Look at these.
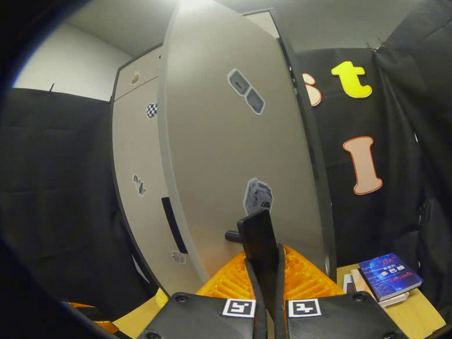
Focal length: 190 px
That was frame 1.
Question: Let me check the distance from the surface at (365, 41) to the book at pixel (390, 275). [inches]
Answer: 57.1 in

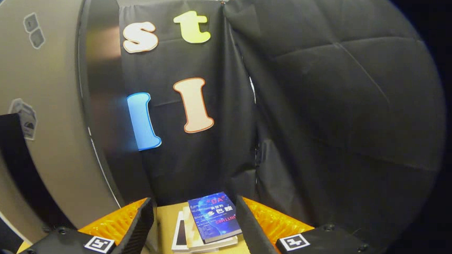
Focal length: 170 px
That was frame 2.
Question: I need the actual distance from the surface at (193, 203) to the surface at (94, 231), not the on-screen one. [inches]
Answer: 25.6 in

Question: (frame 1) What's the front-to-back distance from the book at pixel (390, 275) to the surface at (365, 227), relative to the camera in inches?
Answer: 14.2 in

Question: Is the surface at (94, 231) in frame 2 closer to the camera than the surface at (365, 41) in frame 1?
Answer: yes

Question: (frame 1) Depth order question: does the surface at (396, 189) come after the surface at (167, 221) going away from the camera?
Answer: yes

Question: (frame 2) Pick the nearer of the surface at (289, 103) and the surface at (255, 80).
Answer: the surface at (289, 103)

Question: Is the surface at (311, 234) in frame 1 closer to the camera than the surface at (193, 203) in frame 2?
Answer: yes

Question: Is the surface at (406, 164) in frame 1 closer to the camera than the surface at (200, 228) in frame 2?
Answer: no

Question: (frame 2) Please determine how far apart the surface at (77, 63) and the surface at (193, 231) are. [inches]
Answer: 25.7 in

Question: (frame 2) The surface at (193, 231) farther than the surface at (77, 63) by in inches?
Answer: 11.8 in

